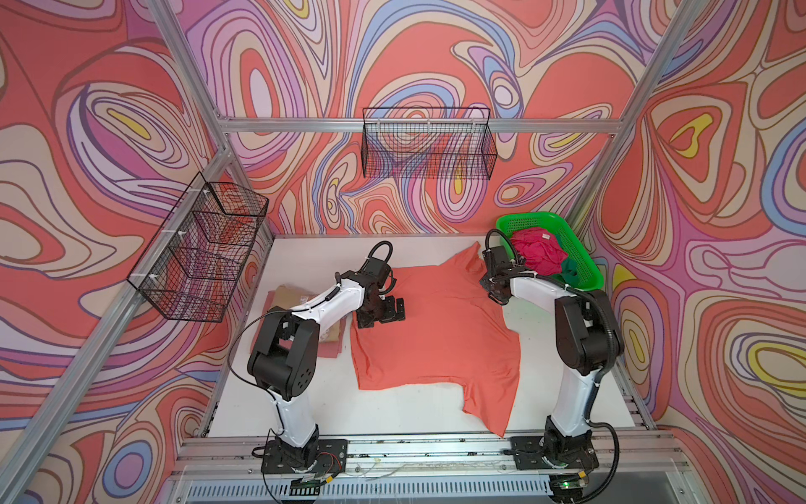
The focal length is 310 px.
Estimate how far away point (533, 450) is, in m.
0.75
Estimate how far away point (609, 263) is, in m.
1.01
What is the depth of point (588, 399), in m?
0.58
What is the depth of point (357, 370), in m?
0.88
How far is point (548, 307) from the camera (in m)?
0.62
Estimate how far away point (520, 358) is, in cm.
91.2
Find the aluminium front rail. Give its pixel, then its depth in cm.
(618, 453), 70.6 cm
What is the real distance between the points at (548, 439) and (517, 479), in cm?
13.6
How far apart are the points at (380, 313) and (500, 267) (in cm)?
34.2
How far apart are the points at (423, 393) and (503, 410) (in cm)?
21.4
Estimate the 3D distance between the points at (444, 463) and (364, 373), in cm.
30.4
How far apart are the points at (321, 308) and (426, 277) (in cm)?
59.0
